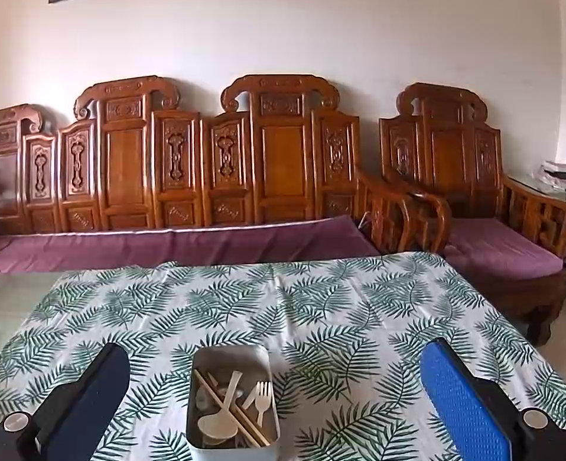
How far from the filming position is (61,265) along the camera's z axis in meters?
1.183

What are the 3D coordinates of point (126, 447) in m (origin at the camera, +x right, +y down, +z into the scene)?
(-0.225, 0.311, 0.420)

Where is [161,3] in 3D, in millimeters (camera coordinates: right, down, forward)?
(-550, -1047, 1372)

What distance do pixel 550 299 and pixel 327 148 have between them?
1207mm

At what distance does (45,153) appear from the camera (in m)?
1.473

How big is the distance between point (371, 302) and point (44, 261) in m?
1.207

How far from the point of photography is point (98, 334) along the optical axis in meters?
0.668

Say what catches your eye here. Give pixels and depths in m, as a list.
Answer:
- white fork (262,399): 0.524 m
- carved wooden sofa (182,194): 1.563 m
- grey metal tin (233,452): 0.386 m
- armchair (484,218): 1.671 m
- pale spoon (218,422): 0.456 m
- leaf-print tablecloth (336,431): 0.471 m

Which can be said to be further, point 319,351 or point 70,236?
point 70,236

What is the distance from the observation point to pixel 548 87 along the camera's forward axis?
64.50 inches

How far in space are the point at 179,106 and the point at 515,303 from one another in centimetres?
164.6

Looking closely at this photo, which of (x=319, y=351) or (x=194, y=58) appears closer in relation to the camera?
(x=319, y=351)

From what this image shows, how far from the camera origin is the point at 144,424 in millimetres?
469

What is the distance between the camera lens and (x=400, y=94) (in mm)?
1591

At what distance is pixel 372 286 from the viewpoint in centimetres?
86.9

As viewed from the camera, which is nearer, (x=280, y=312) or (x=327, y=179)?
(x=280, y=312)

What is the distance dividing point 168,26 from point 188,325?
136.8 centimetres

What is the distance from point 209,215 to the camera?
1.586 meters
